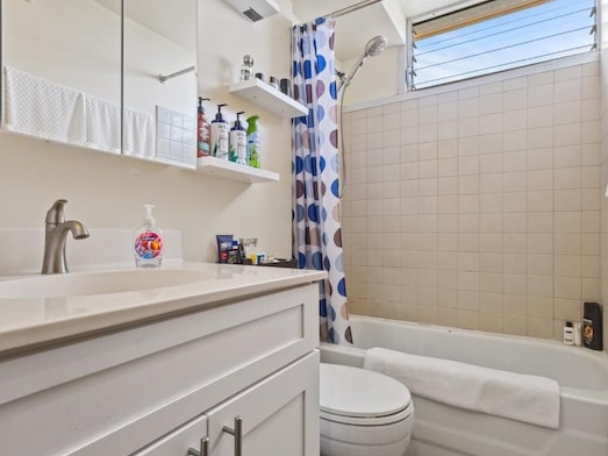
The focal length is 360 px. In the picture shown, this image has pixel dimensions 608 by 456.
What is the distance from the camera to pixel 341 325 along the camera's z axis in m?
1.86

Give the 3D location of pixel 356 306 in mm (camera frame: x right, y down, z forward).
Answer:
(358, 548, 2523)

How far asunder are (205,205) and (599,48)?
218 cm

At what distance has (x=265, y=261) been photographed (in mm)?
1632

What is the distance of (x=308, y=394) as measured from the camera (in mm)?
925

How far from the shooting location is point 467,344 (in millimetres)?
2038

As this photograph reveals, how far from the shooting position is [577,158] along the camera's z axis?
1966 mm

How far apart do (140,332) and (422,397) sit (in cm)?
142

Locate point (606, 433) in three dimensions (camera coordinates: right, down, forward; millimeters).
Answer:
(1022, 698, 1281)

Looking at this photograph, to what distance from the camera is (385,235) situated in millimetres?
2444

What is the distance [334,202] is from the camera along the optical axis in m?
1.91

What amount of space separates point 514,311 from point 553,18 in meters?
1.69

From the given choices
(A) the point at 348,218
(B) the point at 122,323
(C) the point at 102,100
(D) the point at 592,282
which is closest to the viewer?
(B) the point at 122,323

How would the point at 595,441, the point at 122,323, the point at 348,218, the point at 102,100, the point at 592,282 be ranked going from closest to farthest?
the point at 122,323
the point at 102,100
the point at 595,441
the point at 592,282
the point at 348,218

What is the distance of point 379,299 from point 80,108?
2023 mm

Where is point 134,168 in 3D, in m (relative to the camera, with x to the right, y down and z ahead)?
(-0.58, -0.20, 1.18)

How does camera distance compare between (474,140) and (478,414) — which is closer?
(478,414)

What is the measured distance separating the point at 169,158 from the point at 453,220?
5.60ft

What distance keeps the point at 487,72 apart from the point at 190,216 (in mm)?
2015

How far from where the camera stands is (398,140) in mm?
2422

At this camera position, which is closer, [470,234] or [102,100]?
[102,100]

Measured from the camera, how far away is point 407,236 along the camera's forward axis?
2373 millimetres

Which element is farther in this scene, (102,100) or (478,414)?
(478,414)
